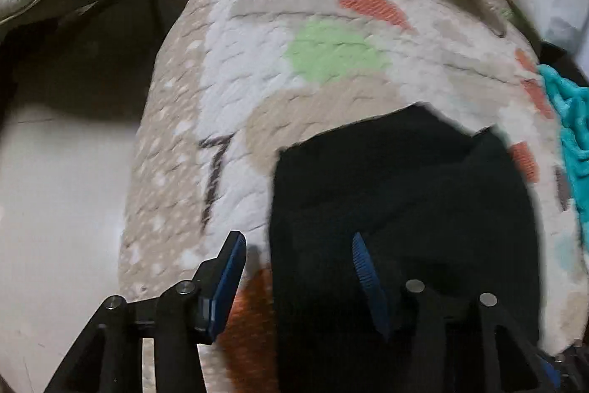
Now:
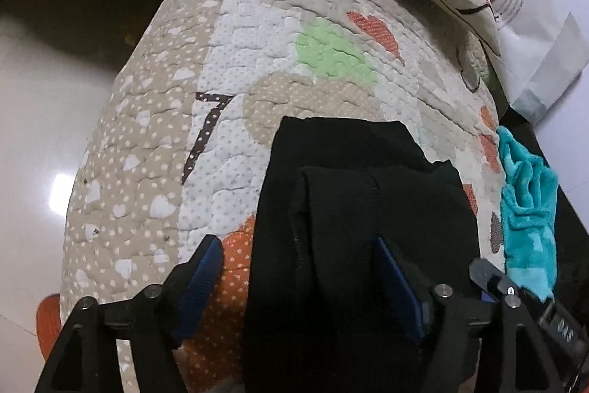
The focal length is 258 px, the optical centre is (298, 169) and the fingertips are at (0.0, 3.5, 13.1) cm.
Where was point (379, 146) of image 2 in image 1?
[392, 145]
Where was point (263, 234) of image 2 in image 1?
[279, 273]
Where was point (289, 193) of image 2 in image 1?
[290, 233]
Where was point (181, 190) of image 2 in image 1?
[203, 240]
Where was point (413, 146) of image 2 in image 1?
[440, 126]
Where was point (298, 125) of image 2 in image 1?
[293, 156]
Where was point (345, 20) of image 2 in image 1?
[338, 9]
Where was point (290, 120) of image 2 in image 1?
[285, 152]
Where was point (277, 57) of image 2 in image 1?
[271, 77]
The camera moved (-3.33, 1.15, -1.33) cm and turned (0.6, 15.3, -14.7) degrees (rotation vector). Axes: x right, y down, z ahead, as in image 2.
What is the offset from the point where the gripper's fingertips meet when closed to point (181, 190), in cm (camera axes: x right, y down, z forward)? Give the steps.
In image 1: (203, 240)
Lens distortion: small
Without the rotation = (203, 240) rotated by (-0.6, -15.3, 14.7) degrees = (95, 214)
Shift in x = 95 - 181 = -86 px
Pixels from centre = 95 - 298 = -203 px
Depth = (focal length · move right - pixels from centre · move ahead) / shift = (258 · (-3.33) - (-203) · (-1.33)) / (-86) = (-859.14 - 269.99) / (-86) = -1129.13 / (-86) = 13.1 cm
Right of the camera ≈ -6.4 cm
Down from the camera ≈ 1.1 cm
Offset = (right, down, depth) - fingertips = (-6.4, 1.1, 13.1) - (0.0, 3.5, 13.1) = (-6.4, -2.4, 0.0) cm
Would the fingertips close on that exact spot? no
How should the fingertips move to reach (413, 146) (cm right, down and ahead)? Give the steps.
In image 1: (440, 126)
Lens distortion: too large to triangulate
Depth ≈ 19.6 cm
Right of the camera ≈ 9.5 cm
Down from the camera ≈ -1.9 cm
Offset = (right, down, depth) - fingertips = (9.5, -1.9, 19.6) - (0.0, 3.5, 13.1) = (9.5, -5.4, 6.5) cm
Would the fingertips close on that exact spot? no
